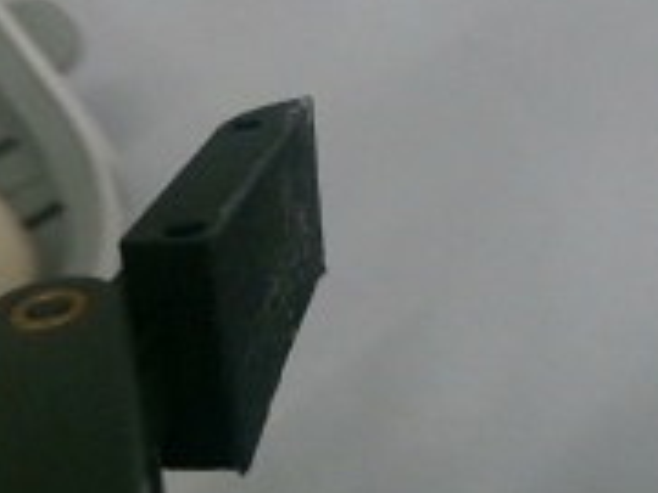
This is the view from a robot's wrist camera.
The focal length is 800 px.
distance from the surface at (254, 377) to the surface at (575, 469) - 11 centimeters
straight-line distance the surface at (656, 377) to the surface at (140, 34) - 15 centimeters
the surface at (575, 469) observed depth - 17 centimeters
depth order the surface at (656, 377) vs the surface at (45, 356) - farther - the surface at (656, 377)
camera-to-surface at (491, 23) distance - 20 centimeters
